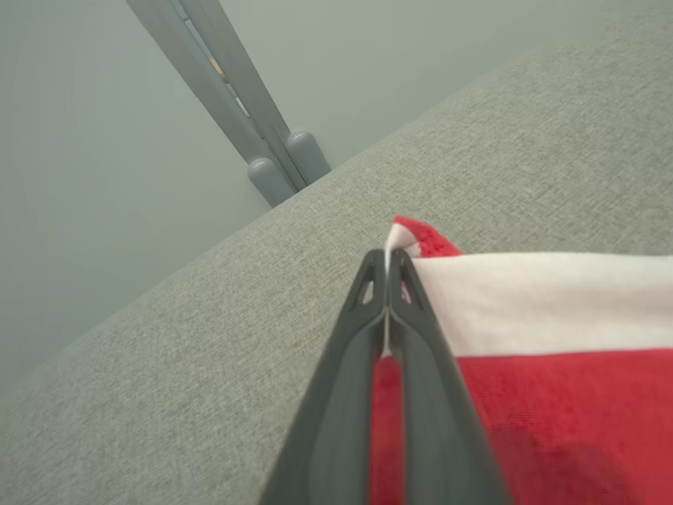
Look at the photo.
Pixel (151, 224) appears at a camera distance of 17.9 inches.
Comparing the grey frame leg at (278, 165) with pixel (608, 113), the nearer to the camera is pixel (608, 113).
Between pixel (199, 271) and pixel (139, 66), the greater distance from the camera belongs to pixel (139, 66).
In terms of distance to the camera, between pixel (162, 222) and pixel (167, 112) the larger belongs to pixel (162, 222).
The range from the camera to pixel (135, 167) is 16.0 inches.
